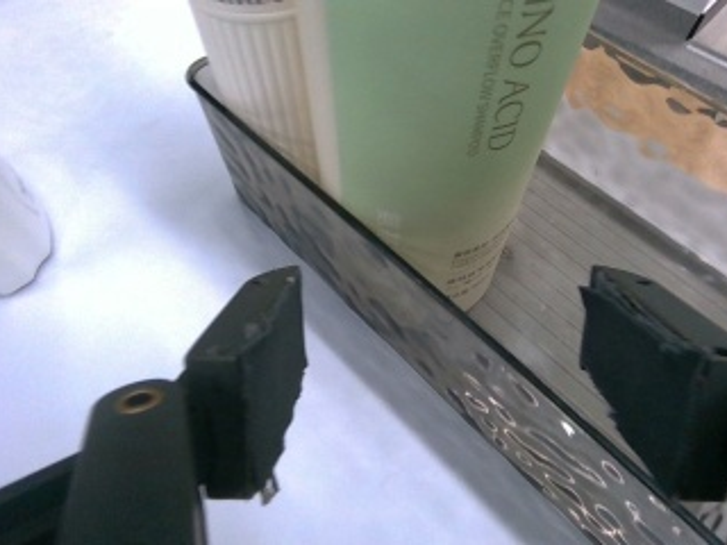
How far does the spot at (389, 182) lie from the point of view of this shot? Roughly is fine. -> The depth is 0.14 metres.
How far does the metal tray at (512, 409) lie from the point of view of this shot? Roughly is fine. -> The depth is 0.16 metres.
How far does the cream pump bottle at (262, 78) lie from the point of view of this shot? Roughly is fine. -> The depth is 0.17 metres.
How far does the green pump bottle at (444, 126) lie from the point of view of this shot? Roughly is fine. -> The depth is 0.12 metres.
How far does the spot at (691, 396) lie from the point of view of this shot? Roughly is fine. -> The depth is 0.07 metres.
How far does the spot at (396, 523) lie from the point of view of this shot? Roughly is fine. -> The depth is 0.19 metres.
